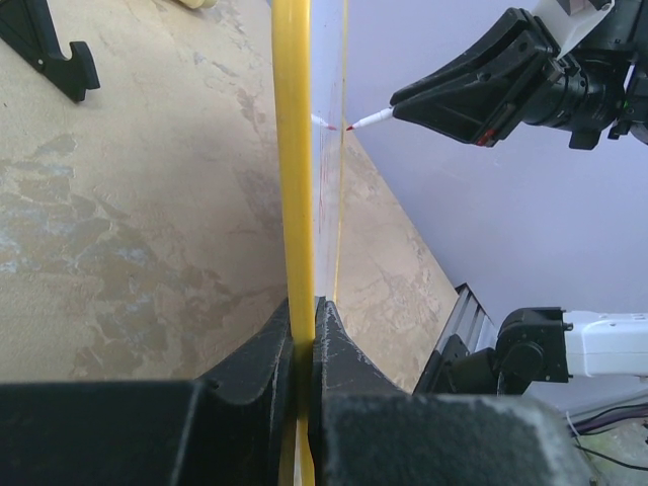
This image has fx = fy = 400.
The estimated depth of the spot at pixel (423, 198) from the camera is 29 in.
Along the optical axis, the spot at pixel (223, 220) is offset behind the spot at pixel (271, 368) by 10 in.
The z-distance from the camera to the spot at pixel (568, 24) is 12 in.
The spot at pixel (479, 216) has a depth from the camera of 28 in.
